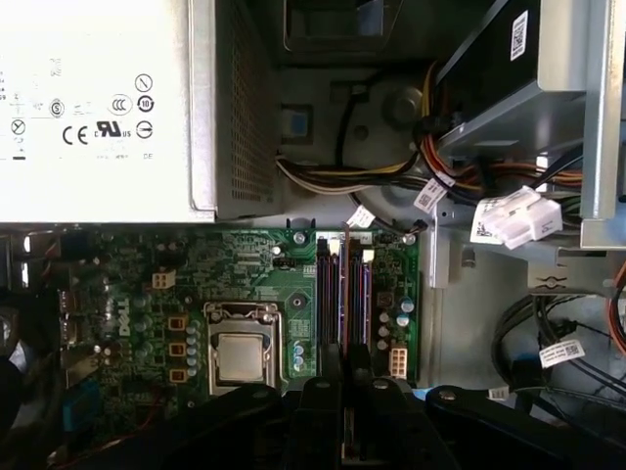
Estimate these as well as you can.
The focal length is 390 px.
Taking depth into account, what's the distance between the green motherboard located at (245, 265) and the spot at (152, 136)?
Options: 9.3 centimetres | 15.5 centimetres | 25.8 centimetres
15.5 centimetres

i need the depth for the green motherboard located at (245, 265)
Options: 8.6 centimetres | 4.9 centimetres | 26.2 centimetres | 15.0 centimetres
26.2 centimetres

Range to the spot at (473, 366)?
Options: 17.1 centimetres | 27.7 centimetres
27.7 centimetres

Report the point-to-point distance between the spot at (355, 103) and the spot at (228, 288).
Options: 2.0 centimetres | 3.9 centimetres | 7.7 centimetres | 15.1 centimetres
15.1 centimetres

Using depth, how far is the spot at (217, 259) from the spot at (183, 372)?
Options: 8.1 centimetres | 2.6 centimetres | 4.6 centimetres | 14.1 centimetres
8.1 centimetres

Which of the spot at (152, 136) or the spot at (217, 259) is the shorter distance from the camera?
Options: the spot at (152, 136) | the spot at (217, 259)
the spot at (152, 136)

